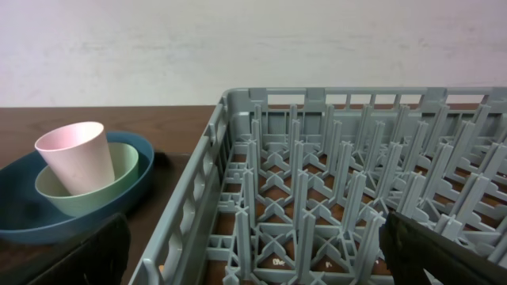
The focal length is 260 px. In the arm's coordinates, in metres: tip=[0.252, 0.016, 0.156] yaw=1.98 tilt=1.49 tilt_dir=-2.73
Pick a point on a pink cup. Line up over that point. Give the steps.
Pink cup: pixel (73, 149)
Spot straight below the gripper: below the picture
Error right in the picture ≈ -0.208 m
Error up in the picture ≈ 0.183 m
Picture right, in the arm's axes = (cos(yaw), sin(yaw)) = (cos(1.98), sin(1.98)) = (-0.398, 0.917)
Picture up, in the arm's axes = (-sin(yaw), cos(yaw)) = (-0.917, -0.398)
Move = error right × picture right + error up × picture up = -0.208 × (-0.398, 0.917) + 0.183 × (-0.917, -0.398) = (-0.085, -0.264) m
Target = tip + move = (0.252, 0.016) + (-0.085, -0.264) = (0.167, -0.248) m
Length of the move = √((-0.085)² + (-0.264)²) = 0.277 m
Lined up to begin with (within 0.02 m)? 0.277 ≥ 0.02, so no
